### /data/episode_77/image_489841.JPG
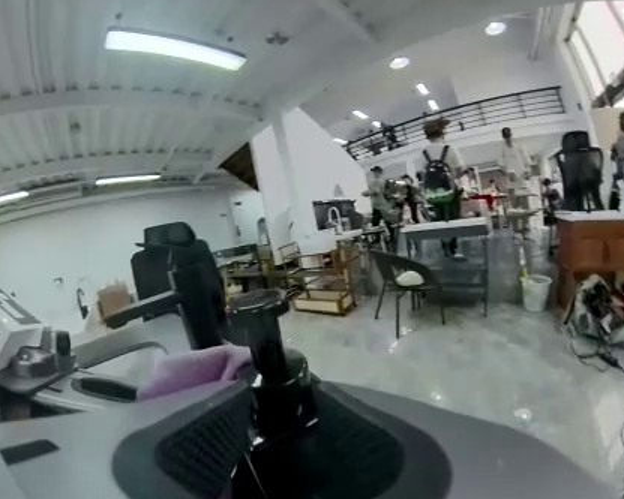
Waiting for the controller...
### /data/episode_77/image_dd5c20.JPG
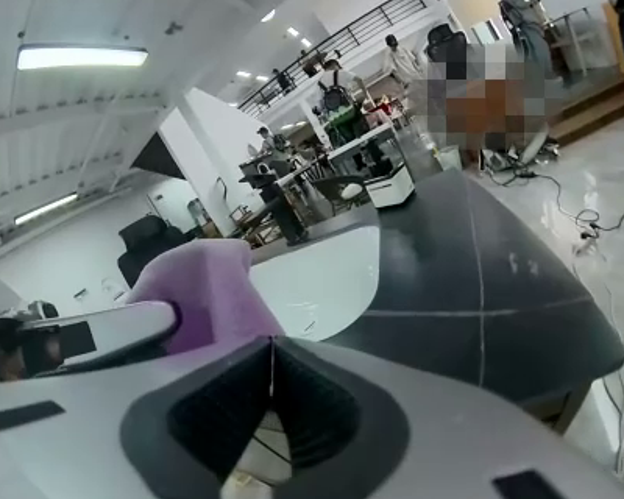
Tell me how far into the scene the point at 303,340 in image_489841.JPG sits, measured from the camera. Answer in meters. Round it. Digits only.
1.9
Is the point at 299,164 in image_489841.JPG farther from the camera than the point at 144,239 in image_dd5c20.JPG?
yes
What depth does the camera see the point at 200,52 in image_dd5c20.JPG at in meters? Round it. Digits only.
2.2
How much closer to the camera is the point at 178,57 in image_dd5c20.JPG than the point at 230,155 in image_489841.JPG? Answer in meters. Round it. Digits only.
2.1
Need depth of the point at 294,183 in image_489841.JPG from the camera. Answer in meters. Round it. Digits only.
3.1
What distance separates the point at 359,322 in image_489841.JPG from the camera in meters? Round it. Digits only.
2.0
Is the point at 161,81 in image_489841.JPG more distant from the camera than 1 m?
yes
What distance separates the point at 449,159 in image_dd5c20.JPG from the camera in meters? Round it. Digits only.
2.2
